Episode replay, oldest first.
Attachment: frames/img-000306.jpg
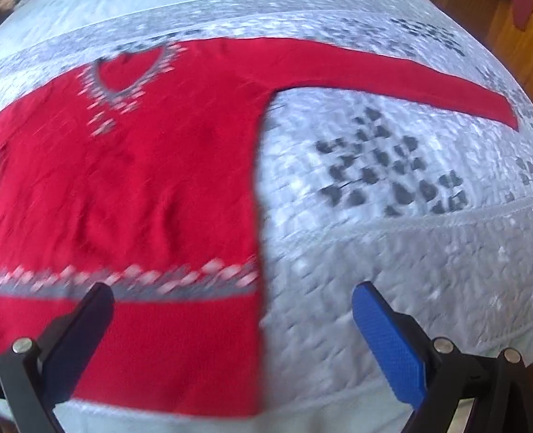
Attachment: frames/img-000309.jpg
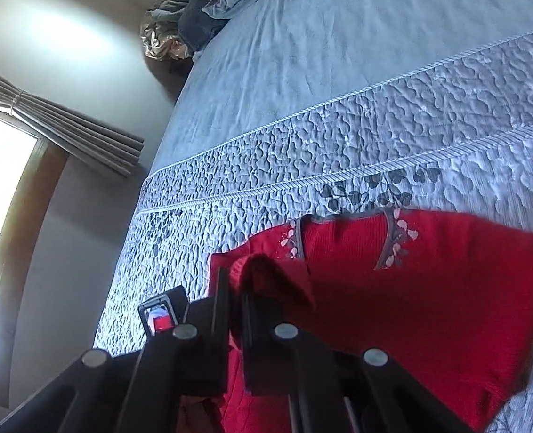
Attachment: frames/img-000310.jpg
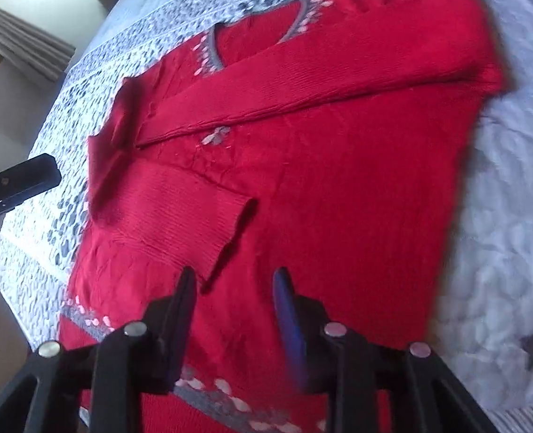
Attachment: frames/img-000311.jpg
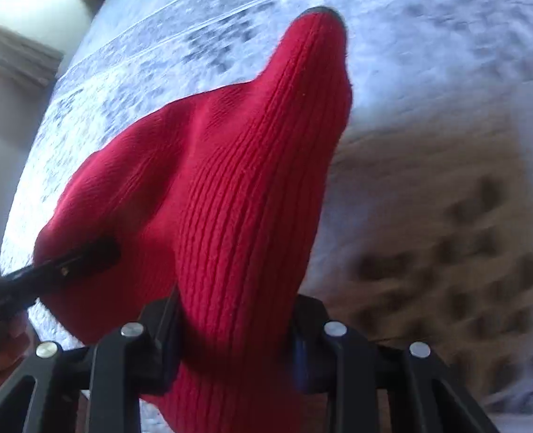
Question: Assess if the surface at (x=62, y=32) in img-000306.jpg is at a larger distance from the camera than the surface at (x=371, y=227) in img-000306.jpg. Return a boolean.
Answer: true

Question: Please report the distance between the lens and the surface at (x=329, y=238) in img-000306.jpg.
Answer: 0.265 meters

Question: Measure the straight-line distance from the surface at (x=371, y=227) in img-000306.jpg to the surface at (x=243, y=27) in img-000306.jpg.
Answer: 0.435 meters

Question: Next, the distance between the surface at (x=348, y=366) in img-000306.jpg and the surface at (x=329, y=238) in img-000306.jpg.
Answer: 0.118 meters

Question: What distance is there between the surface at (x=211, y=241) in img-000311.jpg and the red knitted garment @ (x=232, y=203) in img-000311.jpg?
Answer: 0.013 meters

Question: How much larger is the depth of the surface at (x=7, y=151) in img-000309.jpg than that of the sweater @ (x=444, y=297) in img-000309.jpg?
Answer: 0.810 meters

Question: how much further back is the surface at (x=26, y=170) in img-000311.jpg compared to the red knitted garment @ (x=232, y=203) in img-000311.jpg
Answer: 0.613 meters

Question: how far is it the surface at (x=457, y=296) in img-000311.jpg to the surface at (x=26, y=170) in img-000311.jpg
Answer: 1.075 meters

